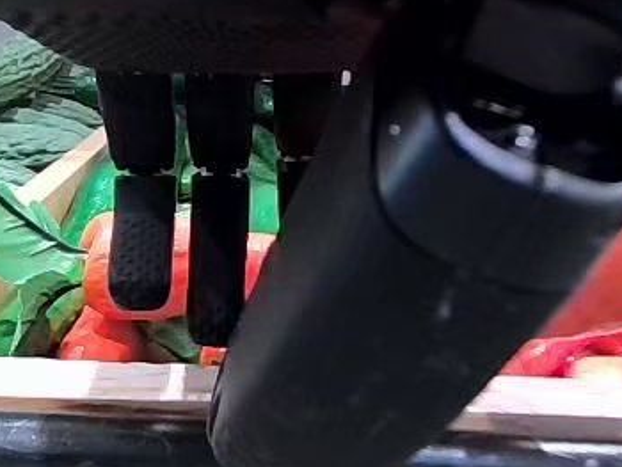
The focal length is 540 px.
Question: Let me know the depth of the spot at pixel <38, 398>. In centimeters, please. Roughly is fine. Number only.
Answer: 13

Question: Could you figure out which of the spot at pixel <352, 187> and the spot at pixel <192, 70> is farther away?
Answer: spot at pixel <192, 70>

Question: how far away is the spot at pixel <47, 238> from the spot at pixel <352, 187>
In centimeters, please. Roughly is fine. Number only.
Answer: 17

